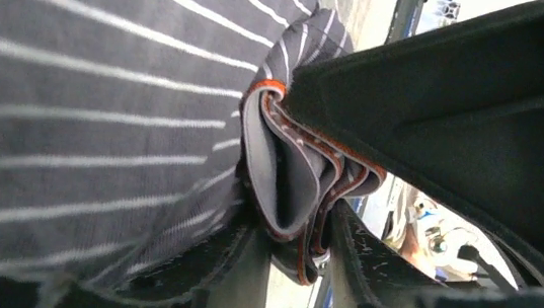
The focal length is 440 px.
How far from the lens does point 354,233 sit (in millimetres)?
103

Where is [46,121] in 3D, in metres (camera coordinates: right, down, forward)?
(-0.033, -0.005, 0.068)

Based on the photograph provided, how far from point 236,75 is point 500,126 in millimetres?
67

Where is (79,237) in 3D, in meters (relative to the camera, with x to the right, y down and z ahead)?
(-0.034, 0.015, 0.081)

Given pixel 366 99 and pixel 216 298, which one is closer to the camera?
pixel 216 298

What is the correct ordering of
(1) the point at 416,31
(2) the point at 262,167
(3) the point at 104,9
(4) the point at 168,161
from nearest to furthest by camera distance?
(3) the point at 104,9 → (4) the point at 168,161 → (2) the point at 262,167 → (1) the point at 416,31

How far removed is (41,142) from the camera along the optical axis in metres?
0.07

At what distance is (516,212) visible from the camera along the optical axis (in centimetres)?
10.5

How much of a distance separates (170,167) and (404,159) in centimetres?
5.8

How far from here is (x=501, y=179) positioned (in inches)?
4.13

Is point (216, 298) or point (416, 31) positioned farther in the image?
point (416, 31)

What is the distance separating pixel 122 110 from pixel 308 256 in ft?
0.24

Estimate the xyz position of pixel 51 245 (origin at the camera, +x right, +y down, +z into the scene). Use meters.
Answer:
(-0.036, 0.015, 0.076)

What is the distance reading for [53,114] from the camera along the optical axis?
0.07m

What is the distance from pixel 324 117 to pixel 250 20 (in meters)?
0.03

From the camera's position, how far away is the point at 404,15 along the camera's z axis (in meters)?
0.34

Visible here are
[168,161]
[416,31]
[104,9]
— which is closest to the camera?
[104,9]

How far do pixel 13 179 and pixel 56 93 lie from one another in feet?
0.04

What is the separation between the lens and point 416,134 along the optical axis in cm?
10.9

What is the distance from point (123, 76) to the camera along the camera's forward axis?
7.9cm

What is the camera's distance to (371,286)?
73mm

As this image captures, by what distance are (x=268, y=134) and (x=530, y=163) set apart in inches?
2.64

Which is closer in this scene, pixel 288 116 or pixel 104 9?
pixel 104 9
